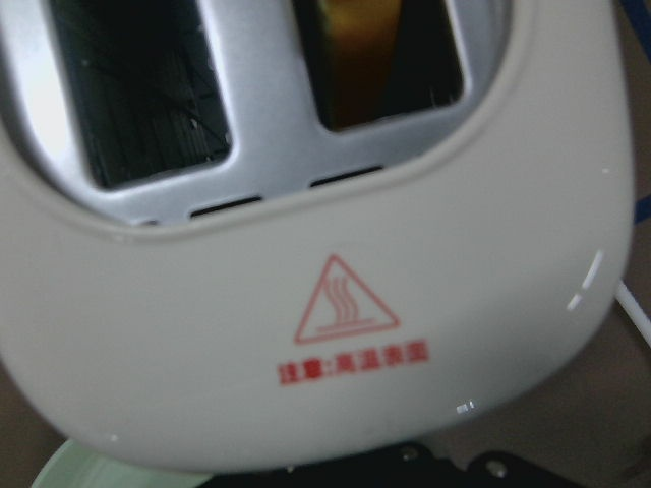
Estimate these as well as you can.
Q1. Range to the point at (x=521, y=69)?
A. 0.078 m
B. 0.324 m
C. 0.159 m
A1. A

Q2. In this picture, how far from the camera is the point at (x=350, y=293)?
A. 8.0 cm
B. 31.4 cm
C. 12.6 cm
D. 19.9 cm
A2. A

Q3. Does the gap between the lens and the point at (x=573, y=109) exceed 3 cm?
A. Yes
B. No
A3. A

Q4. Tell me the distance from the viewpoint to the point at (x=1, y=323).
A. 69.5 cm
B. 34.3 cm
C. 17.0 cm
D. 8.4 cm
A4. D

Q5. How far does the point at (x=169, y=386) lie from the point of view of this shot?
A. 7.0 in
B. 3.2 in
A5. B

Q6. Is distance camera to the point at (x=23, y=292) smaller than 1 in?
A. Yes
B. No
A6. B

